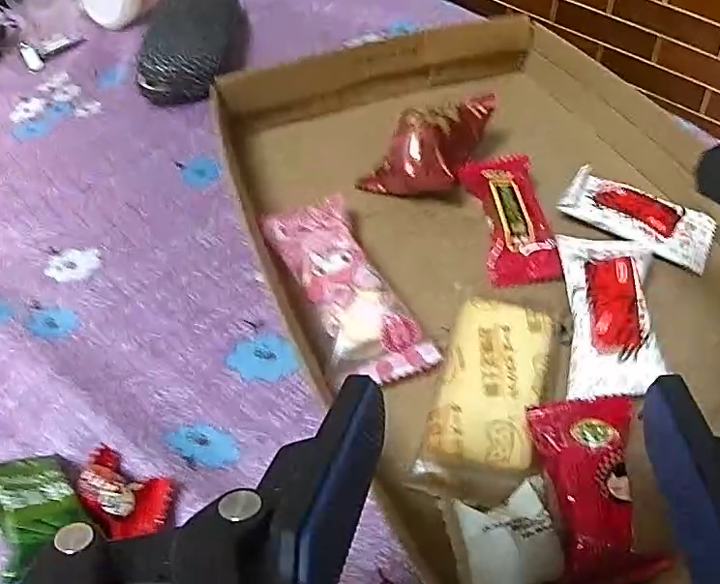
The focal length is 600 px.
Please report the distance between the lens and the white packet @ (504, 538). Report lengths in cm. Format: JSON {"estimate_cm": 13.7}
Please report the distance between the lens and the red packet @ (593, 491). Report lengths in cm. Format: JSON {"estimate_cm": 16.0}
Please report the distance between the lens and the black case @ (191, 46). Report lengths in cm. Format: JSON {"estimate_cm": 34.9}
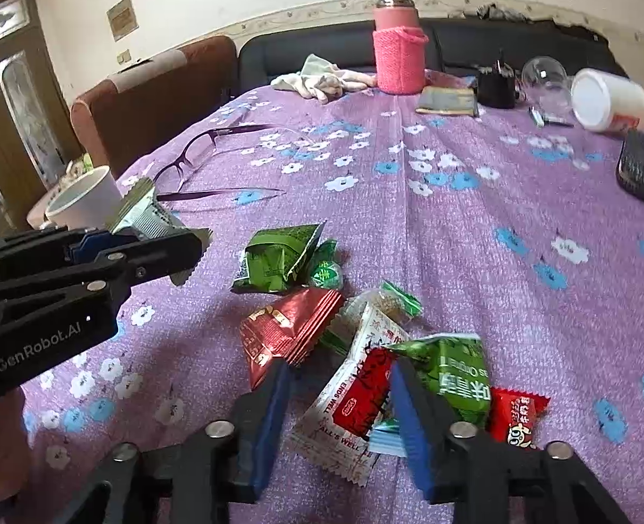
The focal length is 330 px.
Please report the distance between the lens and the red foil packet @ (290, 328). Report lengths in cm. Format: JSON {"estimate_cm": 13.2}
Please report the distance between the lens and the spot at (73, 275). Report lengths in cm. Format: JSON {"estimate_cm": 9.5}
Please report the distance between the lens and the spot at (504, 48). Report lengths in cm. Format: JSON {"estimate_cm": 99.9}
